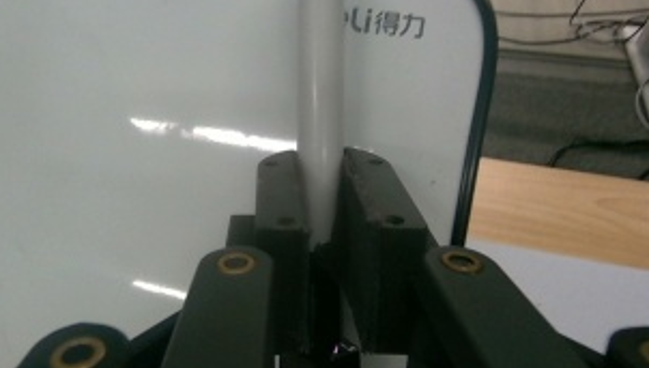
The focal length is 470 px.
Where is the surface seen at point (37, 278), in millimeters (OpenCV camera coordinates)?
(-83, 28, 128)

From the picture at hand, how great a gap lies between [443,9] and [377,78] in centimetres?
2.4

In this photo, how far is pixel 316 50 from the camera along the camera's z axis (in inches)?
3.43

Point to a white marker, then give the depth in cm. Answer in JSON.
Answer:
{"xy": [321, 44], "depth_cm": 8.7}

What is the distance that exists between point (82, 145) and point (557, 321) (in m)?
0.27

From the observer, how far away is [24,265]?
0.13 m

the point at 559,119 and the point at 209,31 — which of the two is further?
the point at 559,119

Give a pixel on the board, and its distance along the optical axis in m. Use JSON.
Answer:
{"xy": [39, 100], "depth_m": 0.127}

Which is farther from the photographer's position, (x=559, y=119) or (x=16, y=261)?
(x=559, y=119)

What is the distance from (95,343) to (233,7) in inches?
3.57

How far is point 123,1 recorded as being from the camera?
123 millimetres

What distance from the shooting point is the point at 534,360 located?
0.06 metres

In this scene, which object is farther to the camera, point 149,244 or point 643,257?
point 643,257

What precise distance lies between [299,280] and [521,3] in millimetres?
2032

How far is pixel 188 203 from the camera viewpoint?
4.88 inches

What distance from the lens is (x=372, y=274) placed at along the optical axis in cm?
7.9

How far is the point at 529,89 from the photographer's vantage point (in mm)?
1492

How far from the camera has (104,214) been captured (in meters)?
0.13

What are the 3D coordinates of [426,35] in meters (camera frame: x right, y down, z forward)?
(0.024, -0.035, 0.111)
